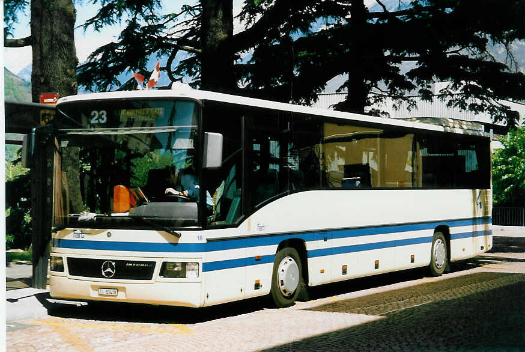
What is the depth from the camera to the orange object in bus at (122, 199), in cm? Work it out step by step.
Opposite edges: (121, 185), (121, 212)
Real span across the line of sight ≈ 35.3 cm
Span in pixels = 212 - 185 = 27 px
Focal length ≈ 810 px
Depth = focal length * real span / span in pixels = 810 * 35.3 / 27 = 1059.0 cm
